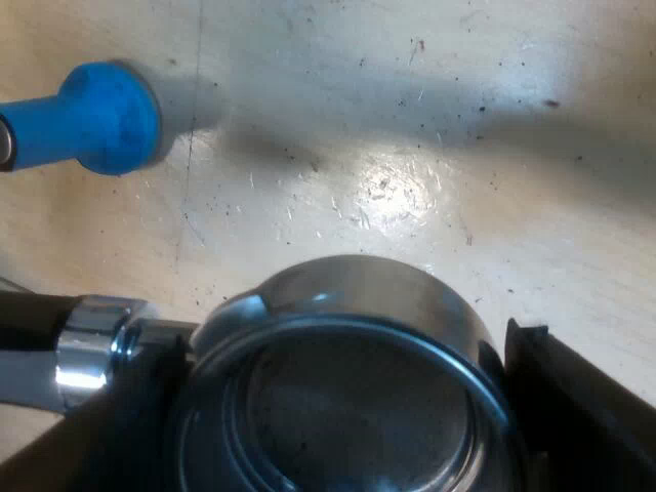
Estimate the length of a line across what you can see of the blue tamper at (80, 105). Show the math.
Actual size: about 4.1 cm
Opposite edges: (80, 66), (80, 163)
Apparent size = 163 - 66 = 97 px
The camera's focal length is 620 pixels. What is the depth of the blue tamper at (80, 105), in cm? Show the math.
Distance = focal length * actual size / apparent size = 620 * 4.1 / 97 = 26.2 cm
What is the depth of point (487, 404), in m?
0.106
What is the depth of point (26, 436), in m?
0.393
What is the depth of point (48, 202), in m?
0.327
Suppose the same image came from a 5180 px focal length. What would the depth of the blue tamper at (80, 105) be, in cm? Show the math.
Distance = focal length * actual size / apparent size = 5180 * 4.1 / 97 = 218.9 cm
